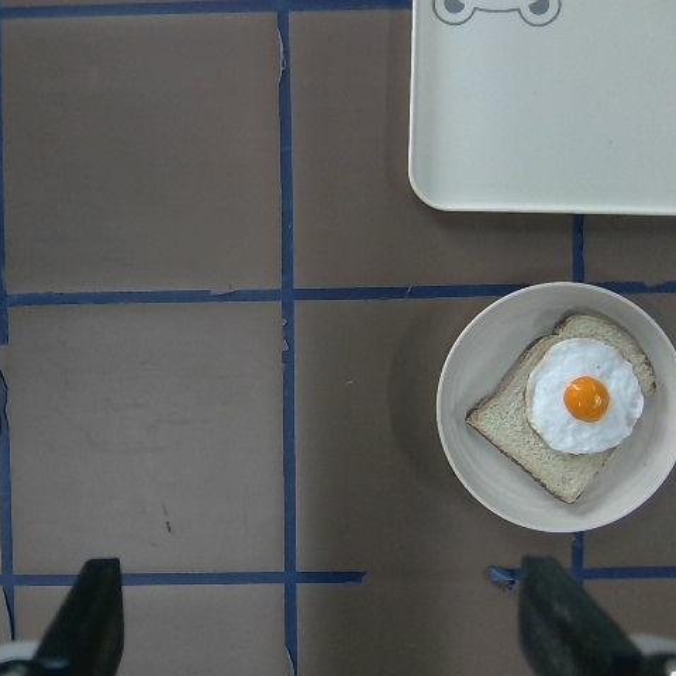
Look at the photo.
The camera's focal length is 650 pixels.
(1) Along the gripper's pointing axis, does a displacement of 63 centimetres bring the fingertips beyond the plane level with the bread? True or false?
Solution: True.
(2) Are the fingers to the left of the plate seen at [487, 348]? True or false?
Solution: True.
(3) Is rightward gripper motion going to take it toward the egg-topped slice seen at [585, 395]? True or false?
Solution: True.
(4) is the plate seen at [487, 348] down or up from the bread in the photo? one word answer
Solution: Up.
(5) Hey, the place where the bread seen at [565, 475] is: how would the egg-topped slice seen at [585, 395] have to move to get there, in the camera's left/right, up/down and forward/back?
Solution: 1.0 centimetres left, 6.5 centimetres down and 1.2 centimetres forward.
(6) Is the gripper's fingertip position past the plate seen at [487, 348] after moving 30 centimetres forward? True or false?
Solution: False.
